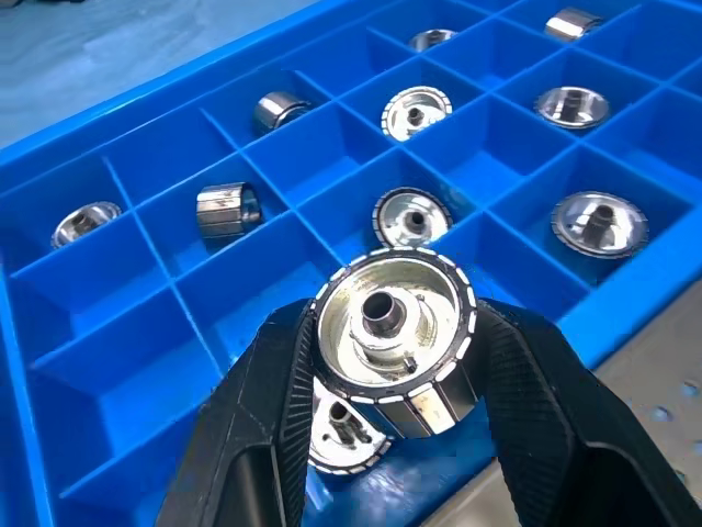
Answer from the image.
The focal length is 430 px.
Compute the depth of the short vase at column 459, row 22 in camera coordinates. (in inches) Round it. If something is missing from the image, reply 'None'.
None
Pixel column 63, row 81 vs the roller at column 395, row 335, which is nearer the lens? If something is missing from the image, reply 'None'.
the roller at column 395, row 335
